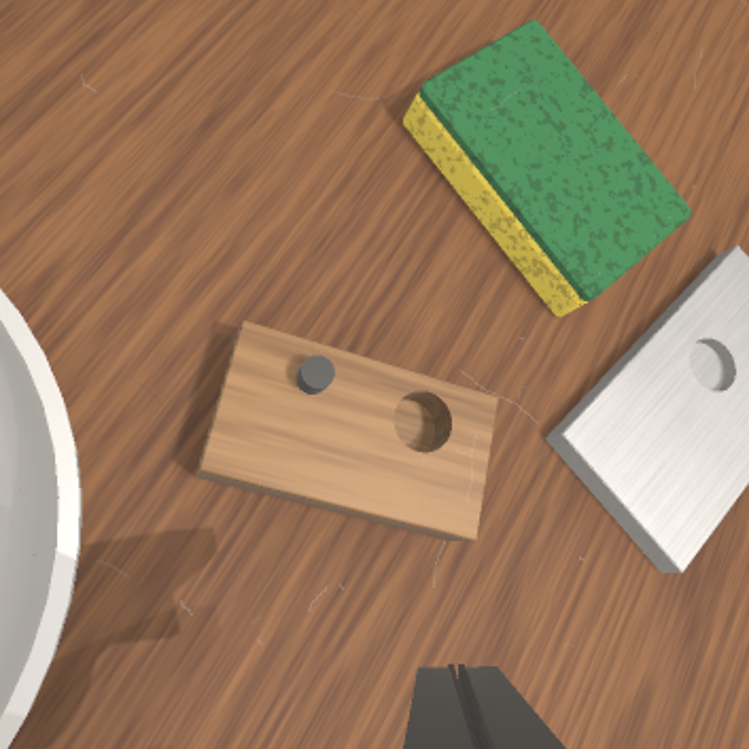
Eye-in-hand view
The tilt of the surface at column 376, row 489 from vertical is 90°.
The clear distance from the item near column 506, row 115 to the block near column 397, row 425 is 0.054 m.
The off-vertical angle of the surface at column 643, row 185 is 90°.
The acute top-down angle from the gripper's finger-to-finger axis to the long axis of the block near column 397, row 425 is 13°.
